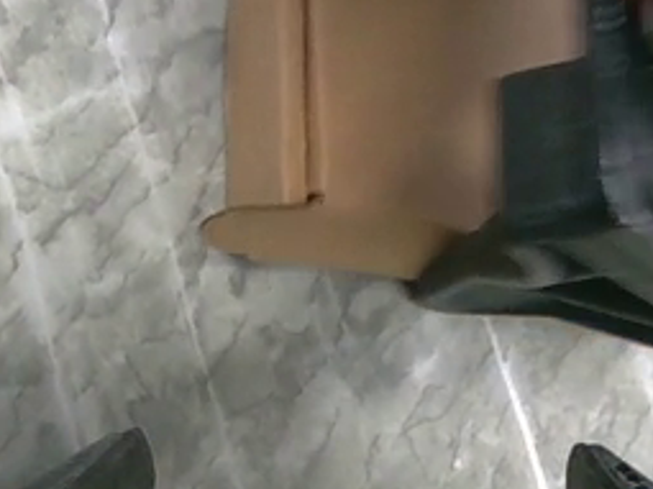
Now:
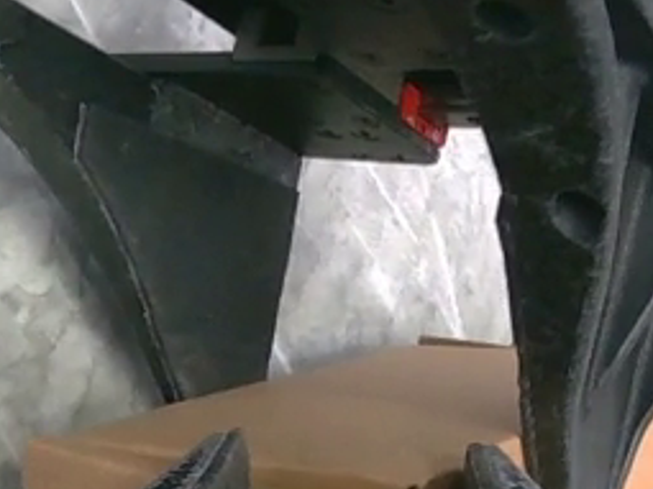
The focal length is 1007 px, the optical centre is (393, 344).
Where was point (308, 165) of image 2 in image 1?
hidden
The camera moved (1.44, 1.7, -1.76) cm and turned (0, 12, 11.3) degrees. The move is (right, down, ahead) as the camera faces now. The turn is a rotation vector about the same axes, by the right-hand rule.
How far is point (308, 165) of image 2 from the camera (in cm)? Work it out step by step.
In image 1: hidden, so can't triangulate
Depth by eye ≈ 29.8 cm
